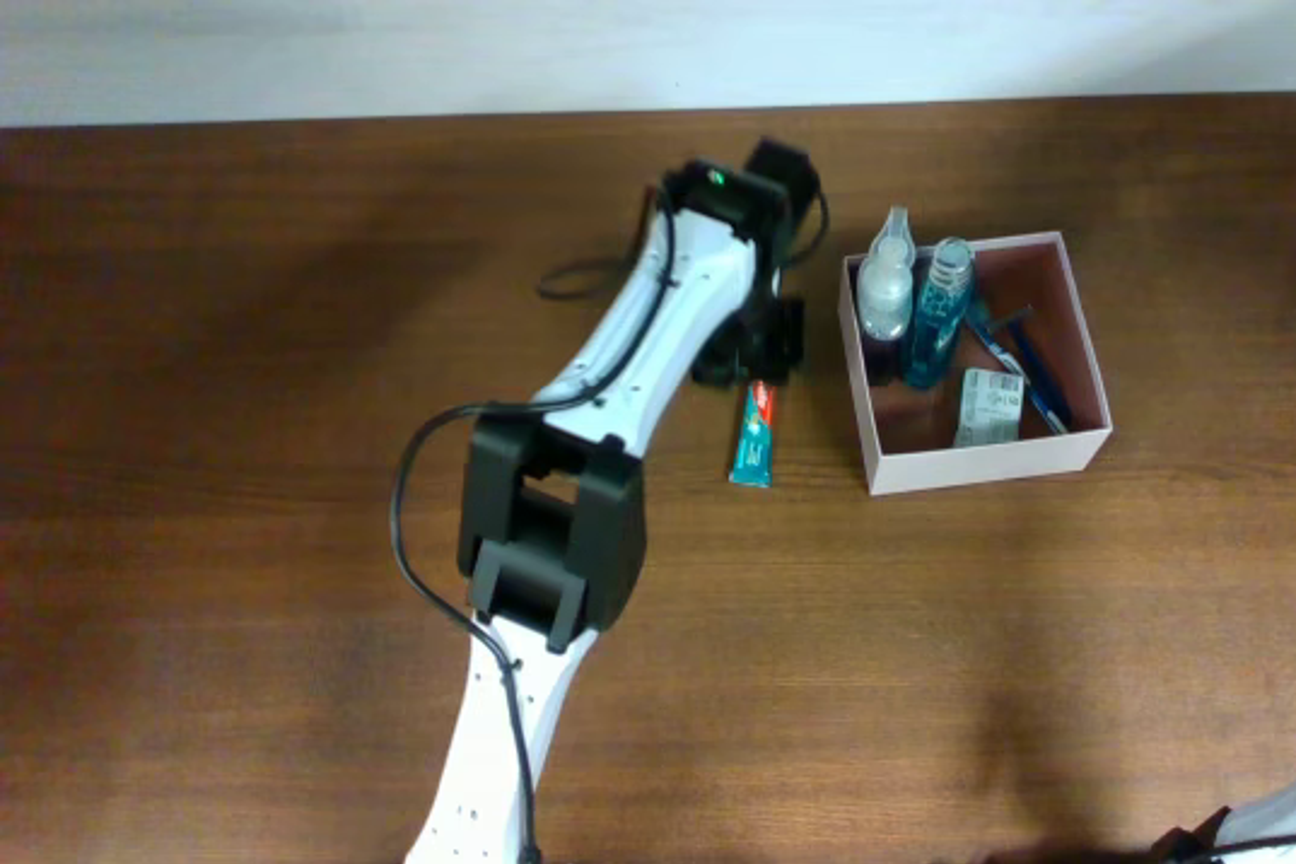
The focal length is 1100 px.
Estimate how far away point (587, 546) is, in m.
0.579
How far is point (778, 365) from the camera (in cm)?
84.0
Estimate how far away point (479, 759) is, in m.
0.641
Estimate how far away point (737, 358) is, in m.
0.835
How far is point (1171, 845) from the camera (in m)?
0.713
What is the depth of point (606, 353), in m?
0.607
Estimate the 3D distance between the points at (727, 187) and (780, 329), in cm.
18.8
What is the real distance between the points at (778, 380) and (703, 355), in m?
0.061
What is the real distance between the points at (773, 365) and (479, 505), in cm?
30.9
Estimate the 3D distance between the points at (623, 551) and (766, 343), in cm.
28.7
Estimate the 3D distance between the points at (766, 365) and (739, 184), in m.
0.188
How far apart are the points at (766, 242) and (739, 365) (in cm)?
15.9
